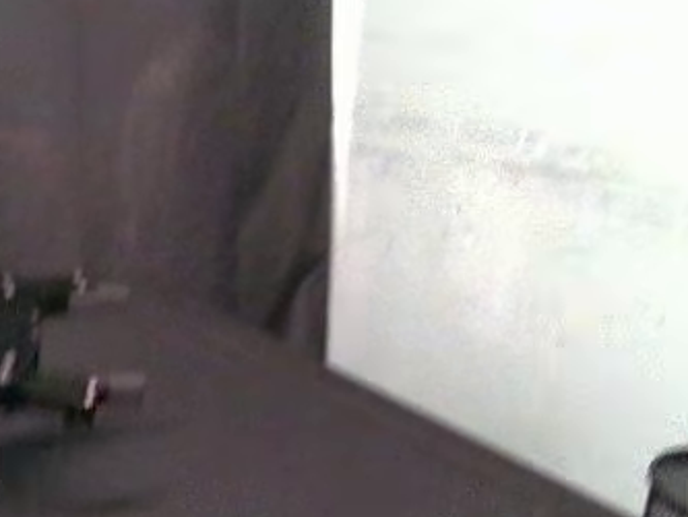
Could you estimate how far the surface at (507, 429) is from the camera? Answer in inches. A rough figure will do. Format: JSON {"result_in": 37}
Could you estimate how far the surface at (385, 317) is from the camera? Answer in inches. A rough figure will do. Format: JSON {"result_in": 42}
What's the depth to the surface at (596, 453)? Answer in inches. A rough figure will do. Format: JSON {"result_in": 33}
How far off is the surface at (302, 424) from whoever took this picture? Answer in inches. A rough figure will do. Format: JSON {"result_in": 23}
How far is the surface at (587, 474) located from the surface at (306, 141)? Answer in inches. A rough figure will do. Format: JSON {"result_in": 20}
